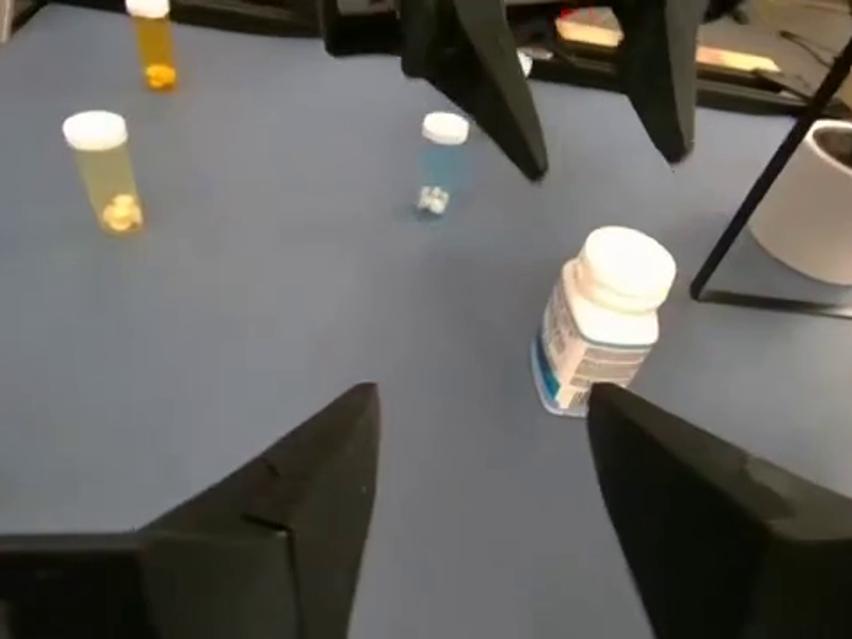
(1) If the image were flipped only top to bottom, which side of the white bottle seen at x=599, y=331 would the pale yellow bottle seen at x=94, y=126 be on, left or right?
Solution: left
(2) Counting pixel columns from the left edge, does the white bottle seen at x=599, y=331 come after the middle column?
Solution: yes
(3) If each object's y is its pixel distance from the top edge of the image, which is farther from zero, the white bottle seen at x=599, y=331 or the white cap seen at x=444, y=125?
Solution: the white bottle
